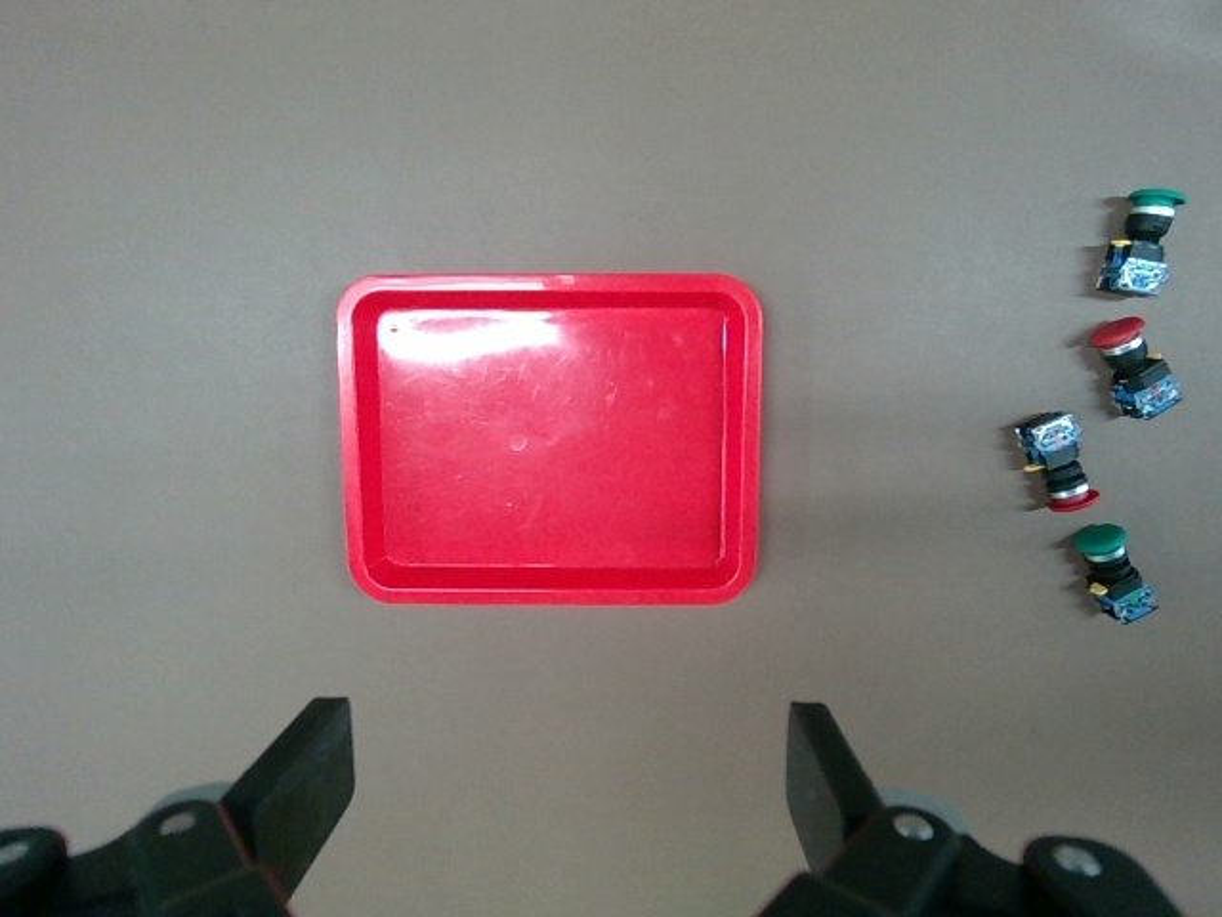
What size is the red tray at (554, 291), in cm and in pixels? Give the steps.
Real span: about 33.6 cm
Edge pixels: (342, 439), (760, 439)
Span in the image = 760 - 342 = 418 px
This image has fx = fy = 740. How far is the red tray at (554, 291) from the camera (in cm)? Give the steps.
Depth = focal length * real span / span in the image = 740 * 33.6 / 418 = 59.5 cm
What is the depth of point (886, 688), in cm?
65.1
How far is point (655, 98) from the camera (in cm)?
58.2
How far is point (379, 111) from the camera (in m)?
0.583
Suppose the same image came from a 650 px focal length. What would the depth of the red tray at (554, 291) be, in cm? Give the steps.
Depth = focal length * real span / span in the image = 650 * 33.6 / 418 = 52.2 cm
